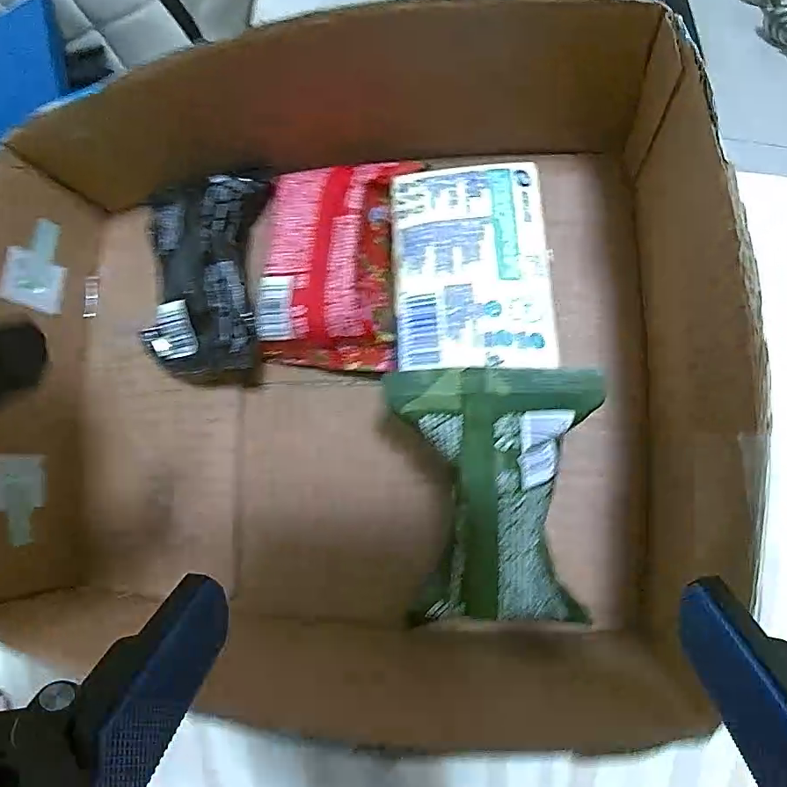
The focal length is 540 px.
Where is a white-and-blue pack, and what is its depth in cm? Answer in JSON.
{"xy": [474, 265], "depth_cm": 20.1}
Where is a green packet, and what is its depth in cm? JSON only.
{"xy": [496, 504], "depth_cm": 17.9}
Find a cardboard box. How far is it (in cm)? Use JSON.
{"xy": [683, 318], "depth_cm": 18.6}
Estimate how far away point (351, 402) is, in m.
0.256
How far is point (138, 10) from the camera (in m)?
0.523
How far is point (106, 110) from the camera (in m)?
0.185
